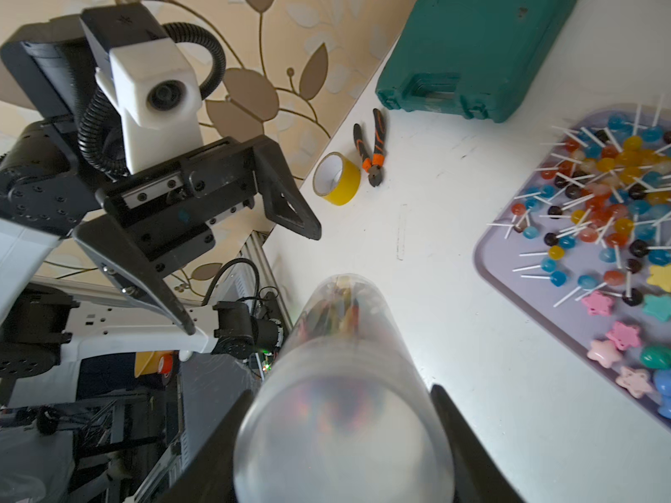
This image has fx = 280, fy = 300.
**What's the camera's distance to the point at [319, 133]? Tell me briefly.**
The scene depth at the point at [319, 133] is 708 millimeters.

**What's the distance to the point at [394, 64] from the camera position? Use a full sentence.**
The range from the camera to the point at [394, 64] is 484 millimeters.

**In this picture, how far from the camera is the point at [557, 361]? Use a full sentence.**
The distance from the camera to the point at [557, 361] is 293 millimeters.

